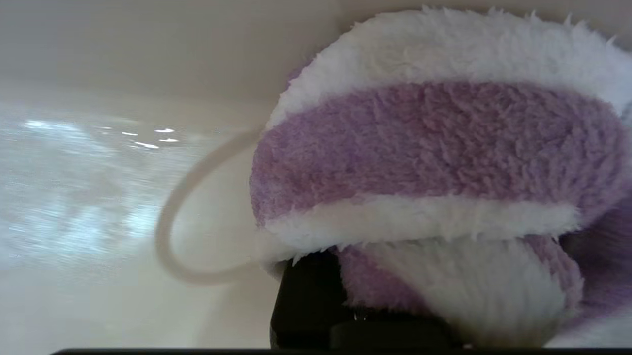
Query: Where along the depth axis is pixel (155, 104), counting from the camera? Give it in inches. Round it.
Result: 6 in.
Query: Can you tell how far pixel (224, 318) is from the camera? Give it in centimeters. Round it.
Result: 17 cm.
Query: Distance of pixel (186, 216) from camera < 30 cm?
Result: Yes.
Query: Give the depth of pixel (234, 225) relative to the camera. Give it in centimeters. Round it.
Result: 16 cm.
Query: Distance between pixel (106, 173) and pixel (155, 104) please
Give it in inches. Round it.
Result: 2 in.
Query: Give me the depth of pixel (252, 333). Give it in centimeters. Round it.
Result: 17 cm.
